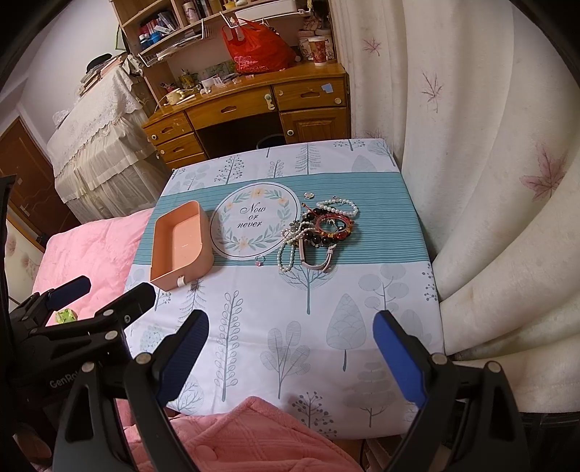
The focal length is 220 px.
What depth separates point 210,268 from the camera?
411mm

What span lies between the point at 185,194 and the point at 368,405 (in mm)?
638

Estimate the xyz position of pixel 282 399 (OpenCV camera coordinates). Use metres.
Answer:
(-0.012, 0.219, 0.272)

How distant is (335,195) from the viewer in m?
0.446

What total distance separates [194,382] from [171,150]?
1.346 m

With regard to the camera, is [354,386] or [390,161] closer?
[354,386]

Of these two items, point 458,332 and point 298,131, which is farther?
point 298,131

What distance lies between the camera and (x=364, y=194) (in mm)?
433

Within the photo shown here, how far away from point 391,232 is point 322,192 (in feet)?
0.548

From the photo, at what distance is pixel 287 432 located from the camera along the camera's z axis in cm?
18.5

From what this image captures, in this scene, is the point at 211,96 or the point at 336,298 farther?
the point at 211,96

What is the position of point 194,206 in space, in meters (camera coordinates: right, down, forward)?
(-0.223, -0.102, 0.473)

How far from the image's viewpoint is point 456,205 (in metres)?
0.279

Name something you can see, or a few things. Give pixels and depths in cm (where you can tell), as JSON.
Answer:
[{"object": "empty peach tray", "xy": [179, 243], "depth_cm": 46.5}, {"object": "small ring", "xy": [261, 259]}]

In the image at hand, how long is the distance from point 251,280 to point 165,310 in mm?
196

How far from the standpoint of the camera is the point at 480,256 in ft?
0.653

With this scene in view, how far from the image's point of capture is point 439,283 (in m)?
0.304

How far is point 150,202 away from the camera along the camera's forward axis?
1.431 meters
